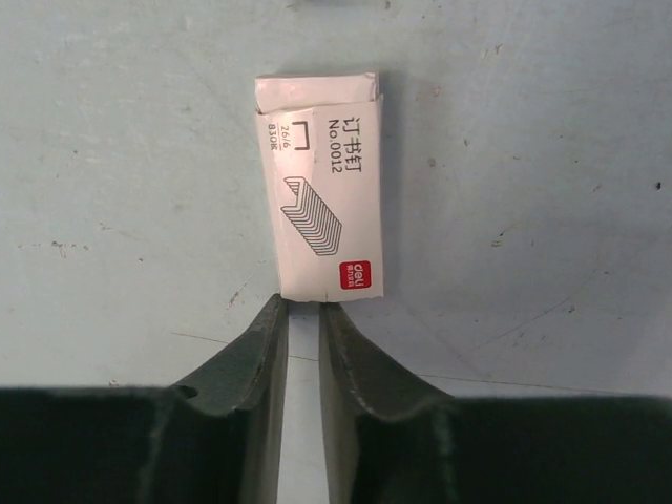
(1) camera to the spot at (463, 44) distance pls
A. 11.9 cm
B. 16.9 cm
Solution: A
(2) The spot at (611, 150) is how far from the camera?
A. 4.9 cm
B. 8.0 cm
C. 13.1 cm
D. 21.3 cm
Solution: C
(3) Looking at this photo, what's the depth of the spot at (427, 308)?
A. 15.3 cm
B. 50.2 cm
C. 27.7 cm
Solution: A
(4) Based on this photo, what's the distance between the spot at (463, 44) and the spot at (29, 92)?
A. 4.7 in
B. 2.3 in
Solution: A
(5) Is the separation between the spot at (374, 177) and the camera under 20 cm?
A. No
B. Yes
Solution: B
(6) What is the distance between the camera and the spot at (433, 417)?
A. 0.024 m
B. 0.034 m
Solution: B
